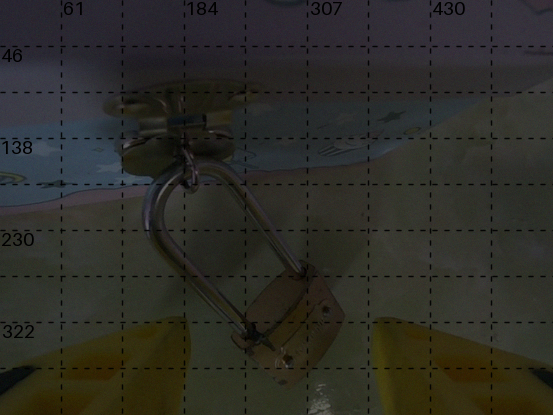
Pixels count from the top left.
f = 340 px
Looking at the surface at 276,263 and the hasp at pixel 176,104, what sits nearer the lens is the hasp at pixel 176,104.
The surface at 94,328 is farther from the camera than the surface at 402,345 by 22 mm.
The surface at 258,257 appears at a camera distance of 114 mm.
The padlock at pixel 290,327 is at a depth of 92 mm.
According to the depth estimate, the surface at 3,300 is 89 mm from the camera.
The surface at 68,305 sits 94 mm from the camera.
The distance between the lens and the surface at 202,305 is 105 mm.
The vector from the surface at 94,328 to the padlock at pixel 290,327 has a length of 55 mm.
